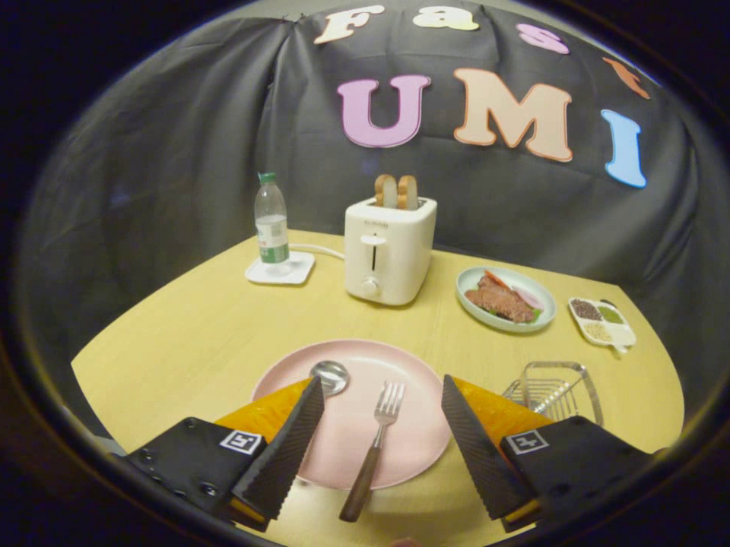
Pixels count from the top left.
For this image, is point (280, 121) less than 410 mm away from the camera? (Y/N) N
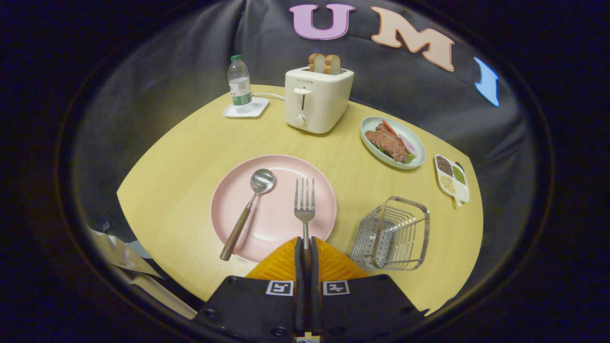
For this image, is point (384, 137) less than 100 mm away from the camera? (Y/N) N
